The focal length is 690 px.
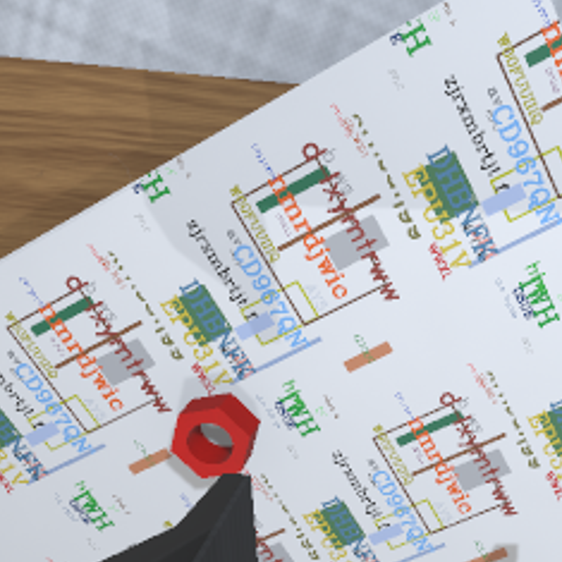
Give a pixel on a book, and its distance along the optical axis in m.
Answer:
[362, 336], 0.179 m

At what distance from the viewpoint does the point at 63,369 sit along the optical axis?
0.203 metres

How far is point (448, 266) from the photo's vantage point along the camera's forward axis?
169mm

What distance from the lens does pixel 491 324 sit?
0.170 metres

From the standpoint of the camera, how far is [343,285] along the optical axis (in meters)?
0.177

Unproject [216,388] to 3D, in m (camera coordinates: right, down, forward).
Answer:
(-0.016, 0.030, 0.193)

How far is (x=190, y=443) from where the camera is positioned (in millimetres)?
190

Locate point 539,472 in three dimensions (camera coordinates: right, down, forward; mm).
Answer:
(70, 52, 176)

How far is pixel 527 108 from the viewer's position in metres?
0.156

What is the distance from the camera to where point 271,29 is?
0.592ft

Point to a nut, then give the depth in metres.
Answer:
(206, 450), 0.194 metres

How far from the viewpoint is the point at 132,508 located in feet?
0.689
